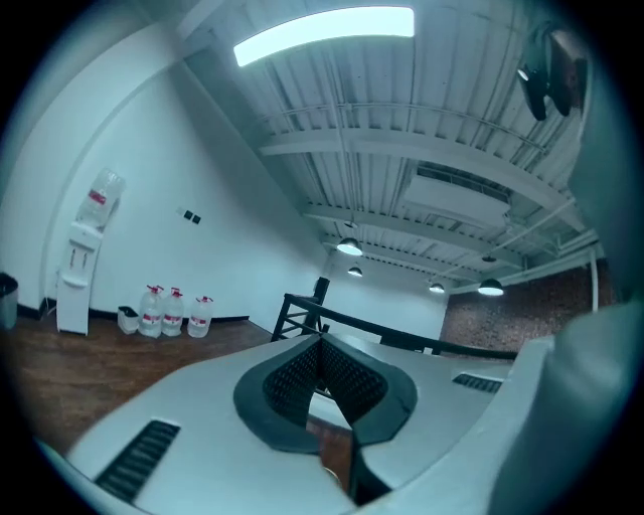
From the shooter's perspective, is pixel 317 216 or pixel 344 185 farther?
pixel 317 216

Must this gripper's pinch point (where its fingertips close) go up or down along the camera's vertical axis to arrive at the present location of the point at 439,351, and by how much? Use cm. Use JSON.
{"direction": "down", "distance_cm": 74.3}

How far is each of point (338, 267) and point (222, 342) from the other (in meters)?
4.639

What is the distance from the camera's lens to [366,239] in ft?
14.923

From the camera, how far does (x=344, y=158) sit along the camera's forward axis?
1.595 metres

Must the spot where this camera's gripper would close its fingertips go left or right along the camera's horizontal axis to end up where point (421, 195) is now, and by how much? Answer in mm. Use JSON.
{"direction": "right", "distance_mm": 1331}

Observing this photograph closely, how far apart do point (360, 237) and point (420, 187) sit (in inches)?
116.52

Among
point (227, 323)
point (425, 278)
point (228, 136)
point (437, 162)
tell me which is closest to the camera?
point (437, 162)

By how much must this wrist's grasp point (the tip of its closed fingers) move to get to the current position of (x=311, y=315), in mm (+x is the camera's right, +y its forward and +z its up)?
(-155, 2038, -852)

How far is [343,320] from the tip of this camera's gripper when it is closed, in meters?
1.254

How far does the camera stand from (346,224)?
9.360 ft

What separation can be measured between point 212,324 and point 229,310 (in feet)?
1.320

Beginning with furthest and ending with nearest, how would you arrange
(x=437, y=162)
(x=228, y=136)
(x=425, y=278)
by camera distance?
(x=425, y=278) > (x=228, y=136) > (x=437, y=162)

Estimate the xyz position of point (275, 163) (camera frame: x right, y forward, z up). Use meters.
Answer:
(-0.798, 2.333, 1.579)

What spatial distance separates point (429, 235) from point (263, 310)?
3.840 m

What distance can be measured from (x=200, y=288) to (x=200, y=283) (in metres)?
0.076

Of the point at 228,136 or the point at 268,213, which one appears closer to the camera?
the point at 228,136

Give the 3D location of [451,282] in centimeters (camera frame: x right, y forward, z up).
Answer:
(462.2, 437.7, -99.0)

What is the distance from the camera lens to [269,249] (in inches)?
114.66

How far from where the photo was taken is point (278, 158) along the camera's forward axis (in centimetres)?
234.6

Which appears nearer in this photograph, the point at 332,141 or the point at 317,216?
the point at 332,141

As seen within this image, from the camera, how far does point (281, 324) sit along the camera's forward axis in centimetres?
136.0

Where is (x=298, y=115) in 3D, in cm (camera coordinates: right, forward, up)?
(-29.4, 152.4, 179.1)

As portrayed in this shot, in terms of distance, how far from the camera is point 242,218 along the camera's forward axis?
7.038ft

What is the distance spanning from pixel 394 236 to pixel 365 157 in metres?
2.426

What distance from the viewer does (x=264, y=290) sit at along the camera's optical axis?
304.6 centimetres

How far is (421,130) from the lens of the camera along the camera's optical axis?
3.987 feet
